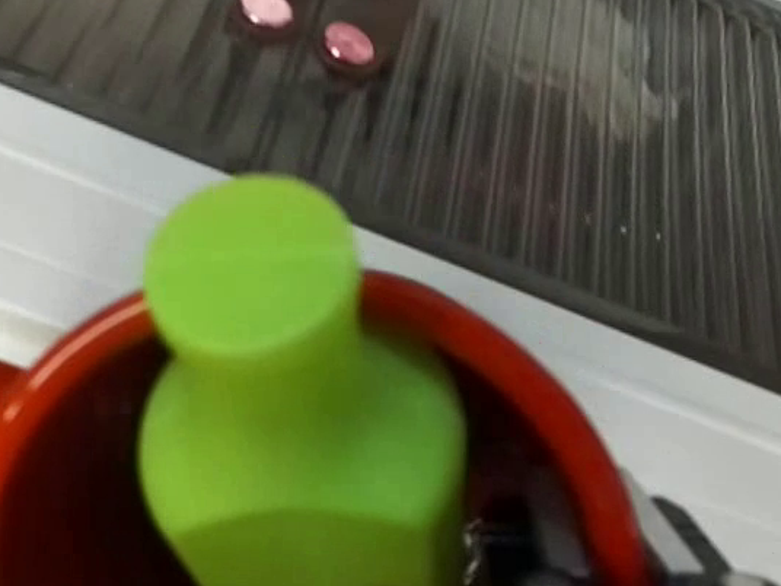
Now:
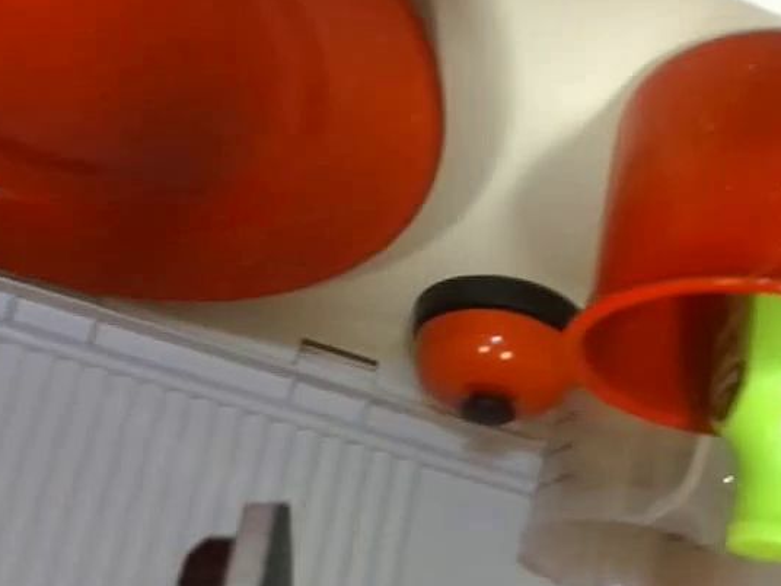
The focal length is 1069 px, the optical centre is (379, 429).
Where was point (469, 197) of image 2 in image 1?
out of view
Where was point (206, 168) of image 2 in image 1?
hidden
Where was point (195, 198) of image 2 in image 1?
out of view
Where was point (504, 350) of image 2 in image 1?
out of view
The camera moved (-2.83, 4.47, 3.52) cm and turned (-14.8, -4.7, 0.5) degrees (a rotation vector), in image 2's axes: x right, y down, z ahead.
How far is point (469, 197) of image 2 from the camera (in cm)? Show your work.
In image 1: out of view, so can't triangulate
Depth by eye ~ 37.0 cm
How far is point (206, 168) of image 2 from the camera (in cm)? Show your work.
In image 1: hidden, so can't triangulate
Depth by eye ~ 36.2 cm
